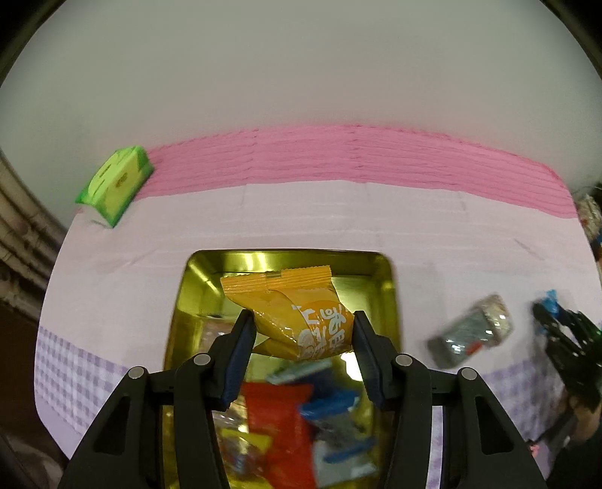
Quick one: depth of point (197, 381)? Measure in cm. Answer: That's 6.3 centimetres.
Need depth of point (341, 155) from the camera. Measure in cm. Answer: 30.2 centimetres, roughly.
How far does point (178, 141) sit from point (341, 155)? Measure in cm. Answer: Straight line: 31.0 centimetres.
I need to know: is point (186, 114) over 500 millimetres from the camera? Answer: No
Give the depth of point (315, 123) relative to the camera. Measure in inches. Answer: Around 13.6 inches.
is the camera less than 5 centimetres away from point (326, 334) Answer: No
